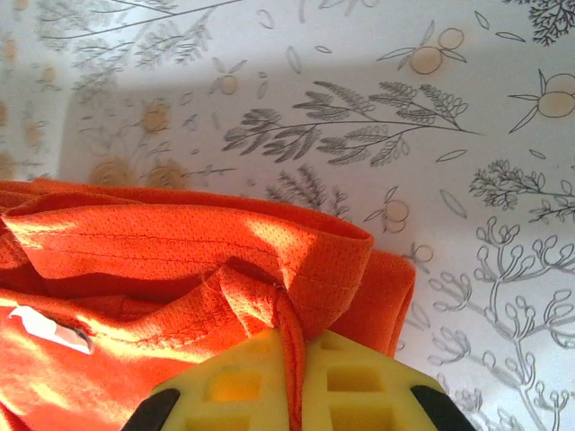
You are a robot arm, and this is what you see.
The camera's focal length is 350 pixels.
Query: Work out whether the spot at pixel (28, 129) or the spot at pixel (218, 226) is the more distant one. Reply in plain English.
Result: Comparing the spot at pixel (218, 226) and the spot at pixel (28, 129), the more distant object is the spot at pixel (28, 129).
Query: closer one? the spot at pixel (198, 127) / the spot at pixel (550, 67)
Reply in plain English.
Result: Looking at the spot at pixel (198, 127) and the spot at pixel (550, 67), the camera sits closer to the spot at pixel (550, 67).
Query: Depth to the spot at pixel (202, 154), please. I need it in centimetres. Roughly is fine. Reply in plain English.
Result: From the viewpoint of this photo, the spot at pixel (202, 154) is 18 cm away.
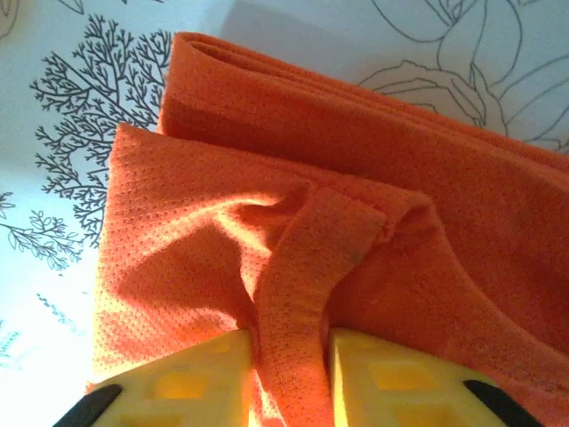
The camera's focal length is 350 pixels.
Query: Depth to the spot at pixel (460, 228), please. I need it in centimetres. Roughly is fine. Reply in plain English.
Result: From the viewpoint of this photo, the spot at pixel (460, 228) is 7 cm away.
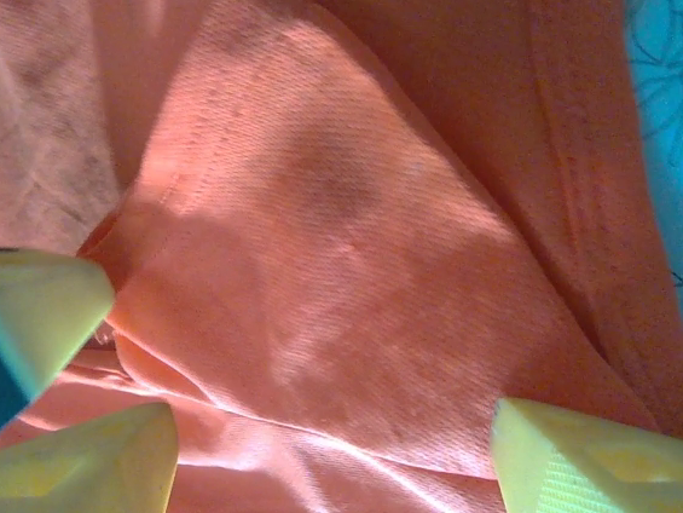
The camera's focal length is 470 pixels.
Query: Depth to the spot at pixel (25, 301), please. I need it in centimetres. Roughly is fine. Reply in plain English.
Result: From the viewpoint of this photo, the spot at pixel (25, 301) is 13 cm away.
